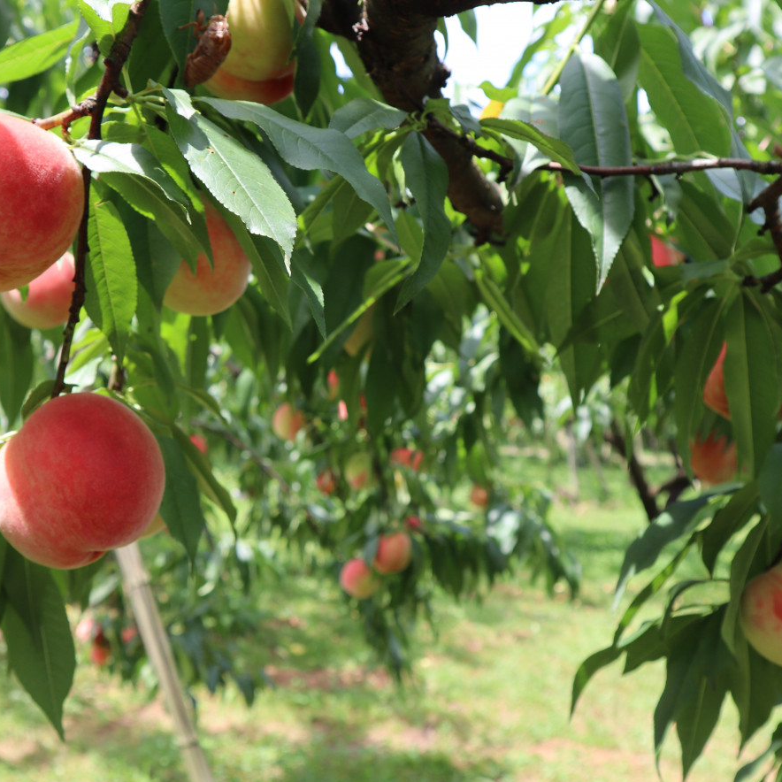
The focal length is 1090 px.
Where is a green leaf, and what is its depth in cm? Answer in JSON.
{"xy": [601, 149], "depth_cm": 58.1}
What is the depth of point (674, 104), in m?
0.639
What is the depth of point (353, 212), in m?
0.575
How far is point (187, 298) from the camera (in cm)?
59.3
